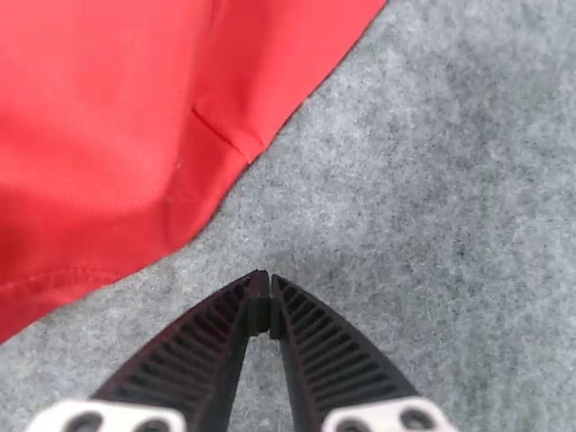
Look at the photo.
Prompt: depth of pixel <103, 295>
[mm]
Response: 133 millimetres.

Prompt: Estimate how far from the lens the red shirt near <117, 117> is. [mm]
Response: 125 millimetres.

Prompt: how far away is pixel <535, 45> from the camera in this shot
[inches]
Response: 5.9 inches.

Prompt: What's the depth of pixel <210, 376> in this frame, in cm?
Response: 8.2 centimetres.

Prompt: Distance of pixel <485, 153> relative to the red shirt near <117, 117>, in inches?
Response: 4.9 inches.

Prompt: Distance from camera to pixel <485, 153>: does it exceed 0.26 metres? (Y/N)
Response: N.

